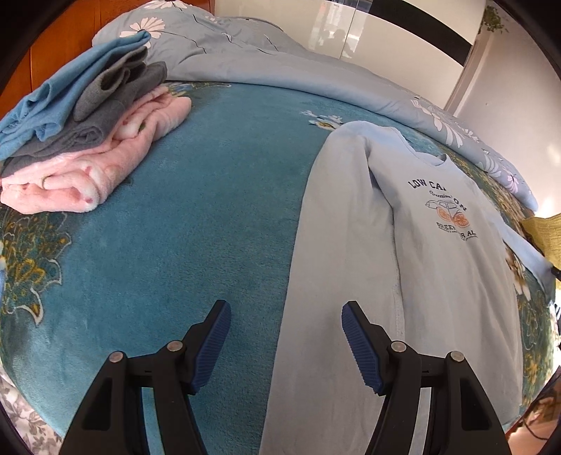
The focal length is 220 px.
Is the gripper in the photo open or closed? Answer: The gripper is open.
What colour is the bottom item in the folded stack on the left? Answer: The bottom item in the stack is pink.
What distance separates the spot at pixel (209, 340) from the camera? Round it. Answer: Depth: 8 cm.
What's the range from the camera to the light blue shirt at (448, 280)? Round it. Answer: That's 17 cm.
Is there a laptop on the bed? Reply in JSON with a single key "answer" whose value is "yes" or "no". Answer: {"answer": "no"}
I want the one farther from the camera, the spot at pixel (431, 336) or the spot at pixel (448, 143). Answer: The spot at pixel (448, 143), I'd say.
